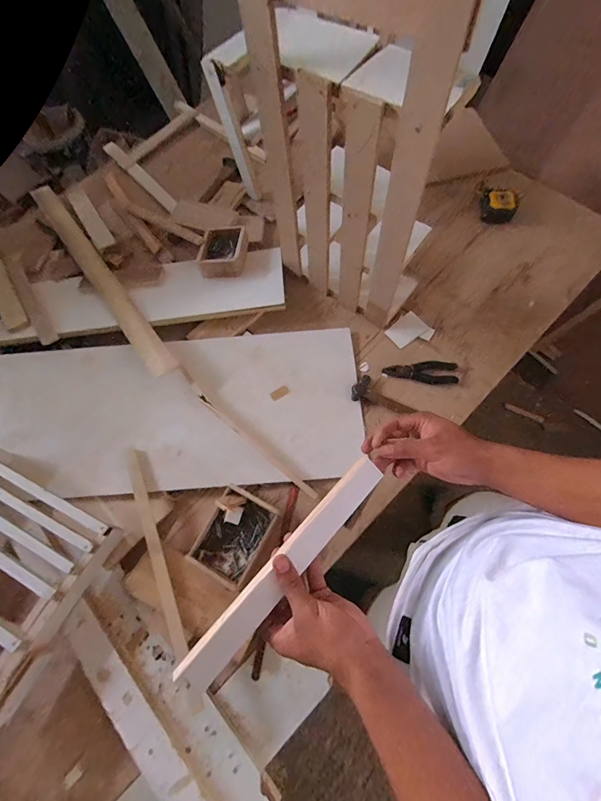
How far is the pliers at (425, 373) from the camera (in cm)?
73.3
